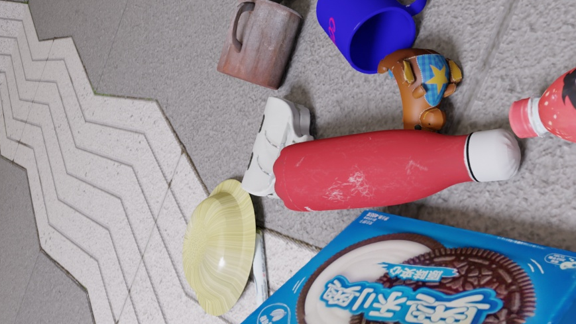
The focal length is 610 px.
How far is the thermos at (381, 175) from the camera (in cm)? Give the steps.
Edges: (273, 183), (521, 153)
Physical span across the line of sight ~ 23.6 cm
Span in pixels = sqrt((521 - 273)**2 + (183 - 153)**2) = 250 px
Depth = focal length * physical span / span in pixels = 610 * 23.6 / 250 = 57.6 cm
